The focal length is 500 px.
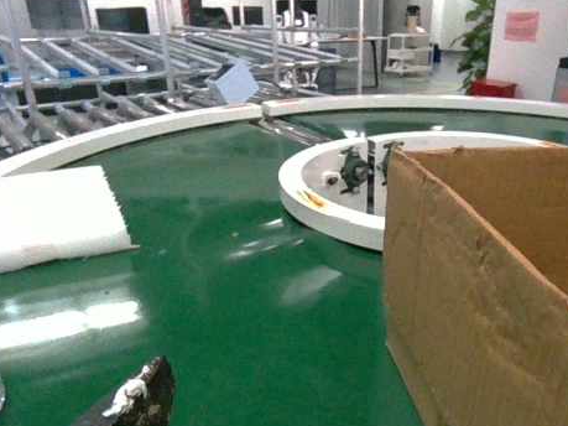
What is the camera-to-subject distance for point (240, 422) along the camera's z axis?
0.399 metres

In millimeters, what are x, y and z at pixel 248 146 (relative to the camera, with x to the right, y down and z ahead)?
(-82, -156, 1226)

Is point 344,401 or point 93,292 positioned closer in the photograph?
point 344,401

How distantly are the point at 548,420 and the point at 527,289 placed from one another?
5.6 centimetres

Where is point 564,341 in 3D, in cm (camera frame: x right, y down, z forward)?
(10.8, 4.9, 17.8)

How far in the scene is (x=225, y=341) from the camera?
1.666 ft

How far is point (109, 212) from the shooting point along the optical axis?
75.5cm

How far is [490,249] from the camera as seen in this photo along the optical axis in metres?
0.242

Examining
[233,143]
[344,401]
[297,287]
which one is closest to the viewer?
[344,401]

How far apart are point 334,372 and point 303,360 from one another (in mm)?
34

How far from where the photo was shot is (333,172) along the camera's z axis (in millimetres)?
1053

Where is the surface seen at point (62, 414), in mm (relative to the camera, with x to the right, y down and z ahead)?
(-184, 169, 424)

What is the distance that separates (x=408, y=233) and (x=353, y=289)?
0.232 metres

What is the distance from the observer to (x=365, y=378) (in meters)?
0.437

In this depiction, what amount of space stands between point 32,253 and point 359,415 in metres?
0.485

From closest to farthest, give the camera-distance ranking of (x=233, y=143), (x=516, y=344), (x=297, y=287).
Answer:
(x=516, y=344)
(x=297, y=287)
(x=233, y=143)

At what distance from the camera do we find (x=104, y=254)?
0.705 metres

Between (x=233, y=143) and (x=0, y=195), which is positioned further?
(x=233, y=143)

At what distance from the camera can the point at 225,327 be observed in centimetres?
53.0

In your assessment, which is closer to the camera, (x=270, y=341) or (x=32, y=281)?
(x=270, y=341)

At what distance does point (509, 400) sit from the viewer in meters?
0.226

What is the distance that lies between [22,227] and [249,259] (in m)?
0.307

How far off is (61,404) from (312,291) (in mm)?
281
